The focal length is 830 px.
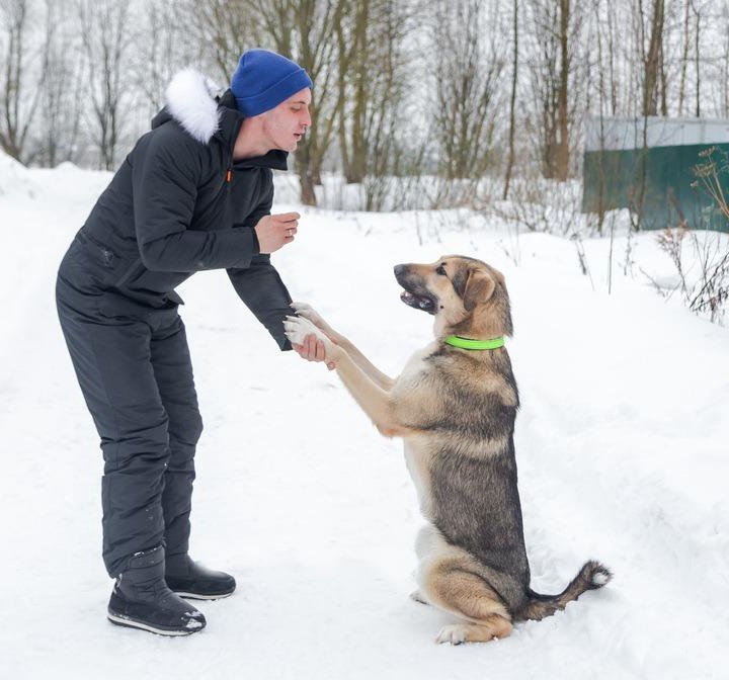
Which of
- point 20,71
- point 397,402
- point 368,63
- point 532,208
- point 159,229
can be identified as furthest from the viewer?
point 20,71

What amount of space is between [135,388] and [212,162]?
878 millimetres

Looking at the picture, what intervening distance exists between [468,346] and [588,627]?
1188mm

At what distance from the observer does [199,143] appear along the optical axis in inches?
117

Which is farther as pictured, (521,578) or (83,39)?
(83,39)

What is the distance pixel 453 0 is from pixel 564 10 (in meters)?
5.38

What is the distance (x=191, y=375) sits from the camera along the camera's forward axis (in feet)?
11.6

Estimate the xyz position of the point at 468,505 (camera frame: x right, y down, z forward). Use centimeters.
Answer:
(41, 66, 329)

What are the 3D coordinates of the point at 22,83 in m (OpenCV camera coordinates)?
(-18.04, -13.55, 43.84)

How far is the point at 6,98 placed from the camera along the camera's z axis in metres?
41.9

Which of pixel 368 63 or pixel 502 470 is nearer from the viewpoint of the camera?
pixel 502 470

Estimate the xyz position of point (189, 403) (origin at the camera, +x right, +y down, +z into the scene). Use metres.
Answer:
(-0.73, 0.26, 3.45)

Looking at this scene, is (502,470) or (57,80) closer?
(502,470)

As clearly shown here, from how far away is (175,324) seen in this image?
3.43m

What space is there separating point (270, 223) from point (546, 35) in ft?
65.5

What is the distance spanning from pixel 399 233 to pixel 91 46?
3740cm

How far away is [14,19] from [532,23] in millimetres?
30147

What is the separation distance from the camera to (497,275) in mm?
3707

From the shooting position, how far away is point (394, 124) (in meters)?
18.0

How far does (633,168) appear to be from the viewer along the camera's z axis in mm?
12742

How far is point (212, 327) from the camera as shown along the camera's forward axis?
798cm

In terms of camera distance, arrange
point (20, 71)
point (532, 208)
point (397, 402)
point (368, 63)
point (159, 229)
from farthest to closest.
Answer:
point (20, 71) → point (368, 63) → point (532, 208) → point (397, 402) → point (159, 229)

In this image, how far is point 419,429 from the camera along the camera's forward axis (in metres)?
3.41
